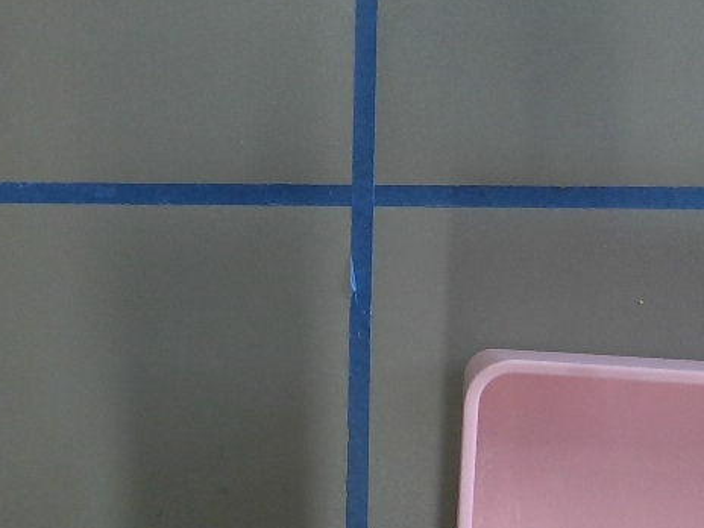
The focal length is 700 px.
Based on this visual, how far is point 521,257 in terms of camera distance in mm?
319

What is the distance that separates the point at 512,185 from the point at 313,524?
0.182m

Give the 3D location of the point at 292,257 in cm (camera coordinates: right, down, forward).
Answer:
(-2.8, -0.3, 32.8)

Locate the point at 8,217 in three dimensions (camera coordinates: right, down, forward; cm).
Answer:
(-16.4, -2.2, 33.8)

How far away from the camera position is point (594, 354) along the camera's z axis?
31.7cm

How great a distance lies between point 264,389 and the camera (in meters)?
0.330

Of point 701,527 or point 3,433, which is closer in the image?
point 701,527

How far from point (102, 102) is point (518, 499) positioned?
26.7cm

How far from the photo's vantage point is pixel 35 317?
33.8 centimetres

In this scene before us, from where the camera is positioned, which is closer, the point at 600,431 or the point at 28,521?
the point at 600,431

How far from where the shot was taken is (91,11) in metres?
0.334

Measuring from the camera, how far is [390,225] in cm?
32.4

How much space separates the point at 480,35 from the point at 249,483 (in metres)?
0.234

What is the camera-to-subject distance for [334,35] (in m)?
0.325

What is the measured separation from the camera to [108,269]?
33.5 cm

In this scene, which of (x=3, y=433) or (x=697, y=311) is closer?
(x=697, y=311)

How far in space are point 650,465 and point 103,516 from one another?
0.255m

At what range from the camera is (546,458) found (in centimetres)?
31.6

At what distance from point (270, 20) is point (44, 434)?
0.224 m

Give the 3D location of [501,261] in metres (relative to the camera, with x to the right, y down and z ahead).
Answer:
(0.068, -0.001, 0.320)

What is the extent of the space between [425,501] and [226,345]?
118 millimetres
